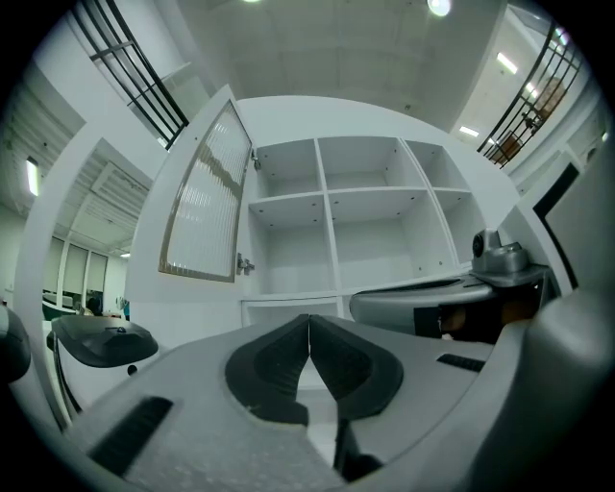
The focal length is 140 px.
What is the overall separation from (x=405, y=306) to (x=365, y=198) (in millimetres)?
494

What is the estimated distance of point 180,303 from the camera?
0.190 m

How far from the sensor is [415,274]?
557mm

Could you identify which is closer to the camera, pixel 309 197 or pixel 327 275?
pixel 309 197

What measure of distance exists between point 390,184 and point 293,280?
2.292ft

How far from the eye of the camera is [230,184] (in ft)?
1.209

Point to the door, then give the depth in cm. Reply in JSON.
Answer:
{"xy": [204, 197], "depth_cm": 26.7}

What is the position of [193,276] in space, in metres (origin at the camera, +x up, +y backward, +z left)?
(-0.059, -0.227, 0.212)

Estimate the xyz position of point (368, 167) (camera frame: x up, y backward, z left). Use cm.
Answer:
(42.9, -72.0, -33.8)

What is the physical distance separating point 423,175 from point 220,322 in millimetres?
818

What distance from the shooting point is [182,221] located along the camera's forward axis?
0.209 meters

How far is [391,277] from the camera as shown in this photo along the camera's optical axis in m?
0.582

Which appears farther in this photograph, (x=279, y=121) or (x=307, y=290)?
(x=279, y=121)

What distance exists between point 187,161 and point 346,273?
63.3cm

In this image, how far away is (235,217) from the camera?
0.392 meters

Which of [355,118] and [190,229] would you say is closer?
[190,229]

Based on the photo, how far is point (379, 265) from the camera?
60.4cm

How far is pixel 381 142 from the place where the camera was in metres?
0.563
